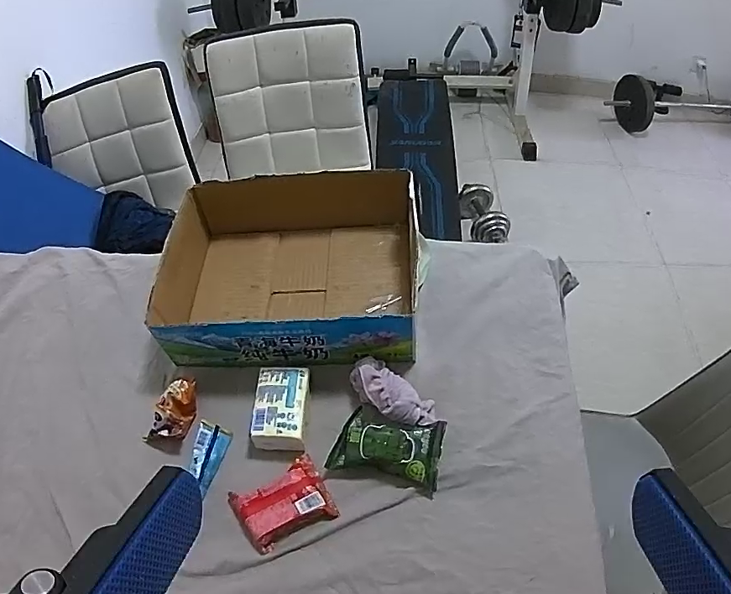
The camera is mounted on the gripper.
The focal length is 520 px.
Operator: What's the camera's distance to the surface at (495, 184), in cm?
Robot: Around 190.6cm
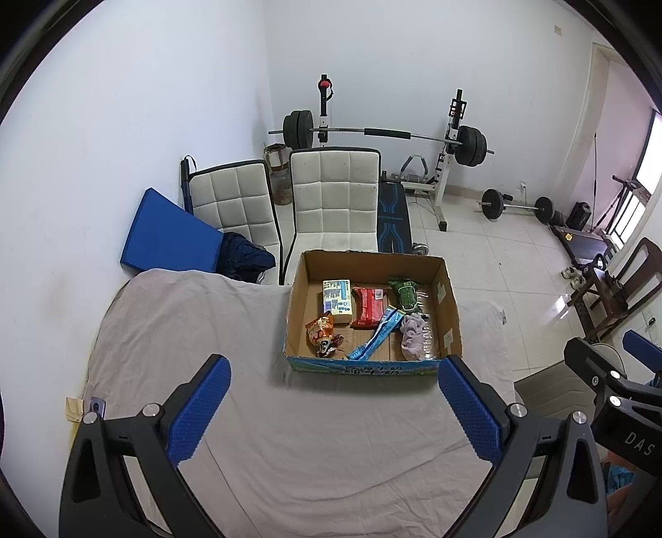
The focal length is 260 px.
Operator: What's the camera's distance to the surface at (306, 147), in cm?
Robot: Around 162.3cm
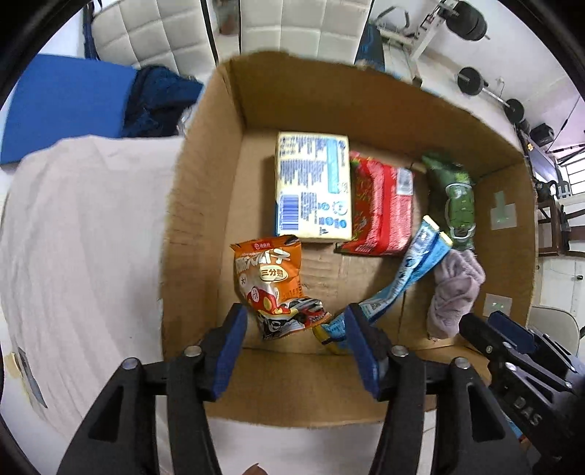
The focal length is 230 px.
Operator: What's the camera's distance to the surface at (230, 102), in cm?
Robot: Around 18.3cm
